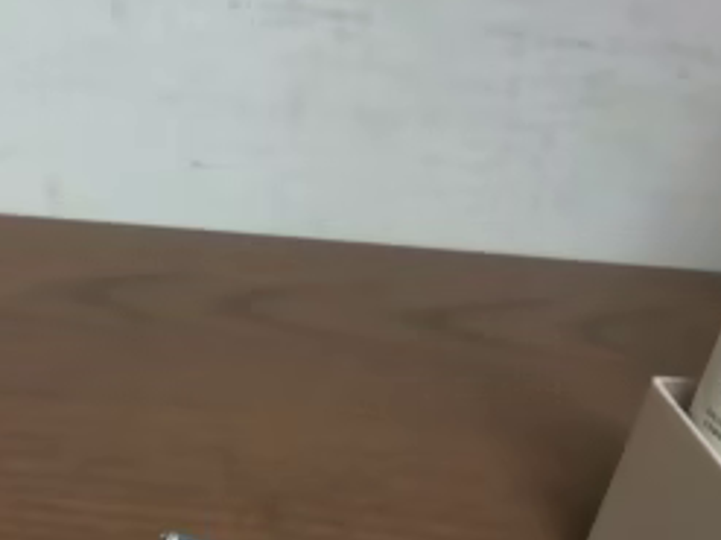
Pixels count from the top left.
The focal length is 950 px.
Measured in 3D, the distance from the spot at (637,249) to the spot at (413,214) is 6 inches.
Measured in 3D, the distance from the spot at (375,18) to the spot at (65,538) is 14 inches.
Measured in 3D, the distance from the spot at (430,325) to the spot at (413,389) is 3 inches.
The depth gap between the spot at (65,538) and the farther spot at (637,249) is 13 inches.
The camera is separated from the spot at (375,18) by 23 inches.
